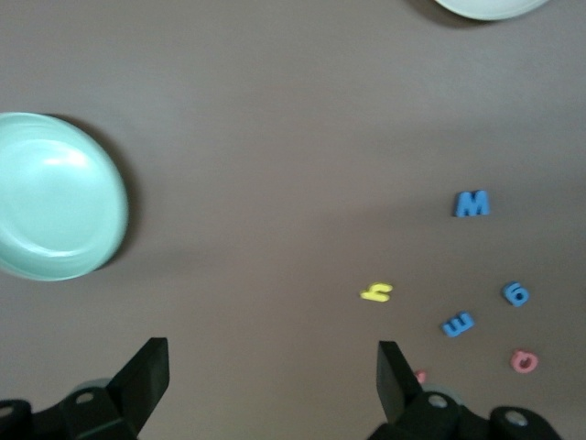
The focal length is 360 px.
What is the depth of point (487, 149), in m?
0.426
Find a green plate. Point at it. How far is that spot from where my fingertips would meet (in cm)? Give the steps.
Where the fingertips would meet: at (273, 358), depth ≈ 16.4 cm
Green plate: at (64, 202), depth ≈ 43.0 cm
Forward = object depth - fingertip depth = 43.0 - 16.4 = 26.6 cm
Right of the fingertips ≈ -27.2 cm
Down from the fingertips ≈ -8.9 cm
Straight-line distance = √(forward² + right² + down²) = √(26.6² + (-27.2)² + (-8.9)²) = 39.1 cm
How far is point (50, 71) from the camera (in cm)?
39.5
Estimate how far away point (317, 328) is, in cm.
48.8
